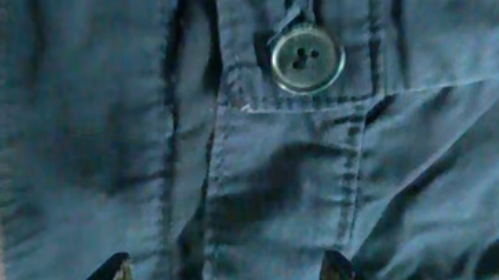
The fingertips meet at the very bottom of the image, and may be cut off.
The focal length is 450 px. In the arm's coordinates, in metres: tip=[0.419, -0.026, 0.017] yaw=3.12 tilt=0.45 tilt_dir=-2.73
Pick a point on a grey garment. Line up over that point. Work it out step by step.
Grey garment: at (123, 106)
Where the gripper would land: (186, 220)
Gap right in the picture ≈ -0.015 m
Gap up in the picture ≈ 0.032 m
Picture right, in the arm's axes = (cos(yaw), sin(yaw)) = (cos(3.12), sin(3.12)) = (-1.000, 0.022)
Picture up, in the arm's axes = (-sin(yaw), cos(yaw)) = (-0.022, -1.000)
Move = gap right * picture right + gap up * picture up = -0.015 * (-1.000, 0.022) + 0.032 * (-0.022, -1.000) = (0.014, -0.032) m
Target = tip + move = (0.419, -0.026) + (0.014, -0.032) = (0.433, -0.058) m
Length of the move = sqrt(0.014^2 + (-0.032)^2) = 0.035 m
Lined up to begin with (within 0.02 m)? 0.035 >= 0.02, so no
